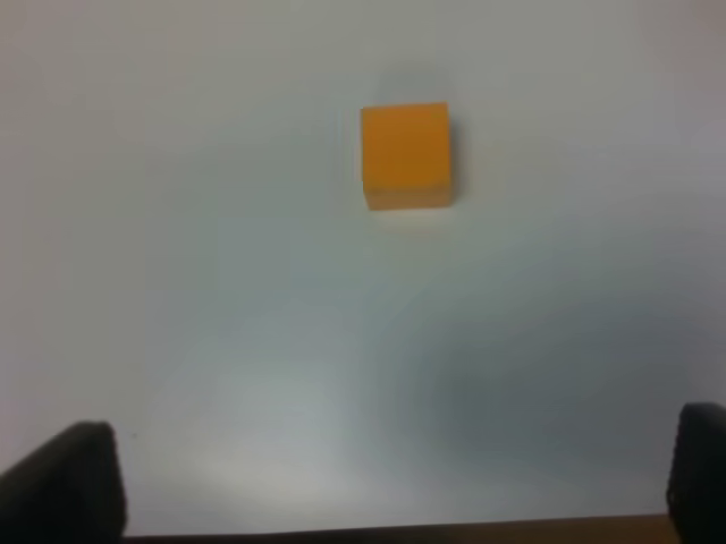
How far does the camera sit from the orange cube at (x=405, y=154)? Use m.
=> 0.307 m.
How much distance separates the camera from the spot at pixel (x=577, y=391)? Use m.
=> 0.316 m.
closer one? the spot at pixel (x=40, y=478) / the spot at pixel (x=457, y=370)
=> The spot at pixel (x=40, y=478).
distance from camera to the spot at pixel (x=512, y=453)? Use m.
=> 0.314 m.
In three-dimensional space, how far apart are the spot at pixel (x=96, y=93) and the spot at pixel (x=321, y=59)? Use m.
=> 0.122 m.
